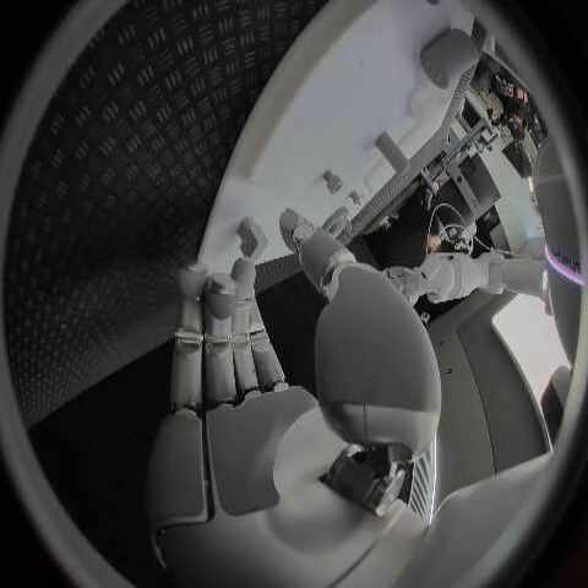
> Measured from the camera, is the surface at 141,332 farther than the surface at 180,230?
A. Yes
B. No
A.
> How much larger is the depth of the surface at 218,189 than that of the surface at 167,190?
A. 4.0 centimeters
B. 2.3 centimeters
B.
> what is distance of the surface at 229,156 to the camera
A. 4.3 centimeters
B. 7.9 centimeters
B.
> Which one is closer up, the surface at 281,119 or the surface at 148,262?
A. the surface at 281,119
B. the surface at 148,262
A.
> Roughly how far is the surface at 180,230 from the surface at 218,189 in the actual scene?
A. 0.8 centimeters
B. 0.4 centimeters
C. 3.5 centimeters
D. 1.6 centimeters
C.
